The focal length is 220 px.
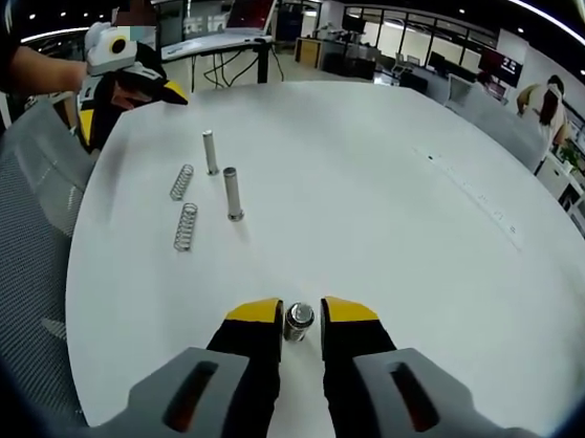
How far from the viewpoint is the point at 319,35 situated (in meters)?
4.01

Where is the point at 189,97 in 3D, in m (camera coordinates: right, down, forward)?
(-0.278, -0.317, 0.482)

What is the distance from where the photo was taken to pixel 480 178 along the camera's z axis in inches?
13.29

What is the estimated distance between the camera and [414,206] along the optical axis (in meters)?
0.26

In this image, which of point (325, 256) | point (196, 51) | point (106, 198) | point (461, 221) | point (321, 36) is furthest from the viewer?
point (321, 36)

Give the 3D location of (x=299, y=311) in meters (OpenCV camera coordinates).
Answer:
(0.004, 0.051, 0.116)

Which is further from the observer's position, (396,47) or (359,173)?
(396,47)

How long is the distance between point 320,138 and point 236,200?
0.21 meters

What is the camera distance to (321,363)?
0.444ft

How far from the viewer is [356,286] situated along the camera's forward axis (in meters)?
0.18

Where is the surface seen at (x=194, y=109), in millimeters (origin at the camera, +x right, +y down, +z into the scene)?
(-222, -243, 421)

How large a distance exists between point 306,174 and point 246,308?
0.21m

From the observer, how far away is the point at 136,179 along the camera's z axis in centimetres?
25.0

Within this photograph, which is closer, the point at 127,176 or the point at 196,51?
the point at 127,176

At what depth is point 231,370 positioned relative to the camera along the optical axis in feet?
0.17

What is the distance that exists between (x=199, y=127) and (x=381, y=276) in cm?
37.5

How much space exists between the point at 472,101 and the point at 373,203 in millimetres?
931

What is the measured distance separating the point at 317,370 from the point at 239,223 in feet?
0.50

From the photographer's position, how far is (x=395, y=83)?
399.7 cm

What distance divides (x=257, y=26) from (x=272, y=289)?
0.57 metres

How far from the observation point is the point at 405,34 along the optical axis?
367.0 cm

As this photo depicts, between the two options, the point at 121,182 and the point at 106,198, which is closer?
the point at 106,198

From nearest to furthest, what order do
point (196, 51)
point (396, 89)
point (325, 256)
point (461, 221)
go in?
point (325, 256) < point (461, 221) < point (196, 51) < point (396, 89)
